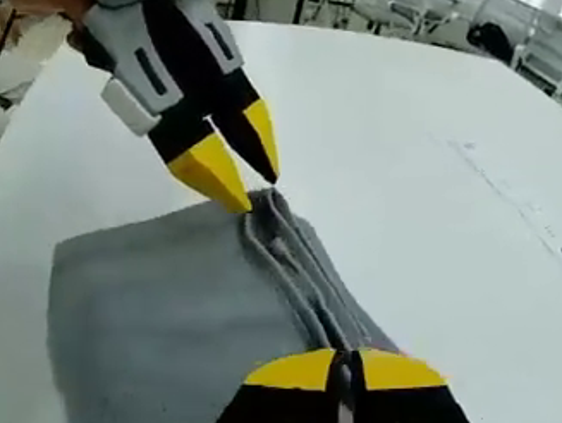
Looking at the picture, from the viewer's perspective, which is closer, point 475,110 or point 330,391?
point 330,391

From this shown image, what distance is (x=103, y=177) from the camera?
30.7 centimetres

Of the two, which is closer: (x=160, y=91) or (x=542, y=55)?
(x=160, y=91)

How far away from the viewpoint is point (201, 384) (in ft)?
0.571

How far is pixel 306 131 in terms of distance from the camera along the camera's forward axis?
410mm

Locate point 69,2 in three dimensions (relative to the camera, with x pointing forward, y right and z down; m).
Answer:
(0.143, -0.114, -0.103)

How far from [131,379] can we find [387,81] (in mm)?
571

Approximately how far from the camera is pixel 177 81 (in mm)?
203

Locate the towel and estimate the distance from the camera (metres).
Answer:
(162, 320), 0.203 metres

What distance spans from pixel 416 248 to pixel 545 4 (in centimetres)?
654.7

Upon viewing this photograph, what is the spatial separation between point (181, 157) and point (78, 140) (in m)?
0.240

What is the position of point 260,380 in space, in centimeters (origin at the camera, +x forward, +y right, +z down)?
(8.9, -0.7, 4.5)

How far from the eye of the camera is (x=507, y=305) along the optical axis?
0.845 feet

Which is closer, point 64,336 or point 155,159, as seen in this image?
point 64,336

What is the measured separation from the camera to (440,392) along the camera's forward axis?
0.254 feet

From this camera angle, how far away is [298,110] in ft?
1.458

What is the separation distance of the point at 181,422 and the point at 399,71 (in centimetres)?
66.3

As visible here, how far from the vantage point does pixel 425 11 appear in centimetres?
284.3
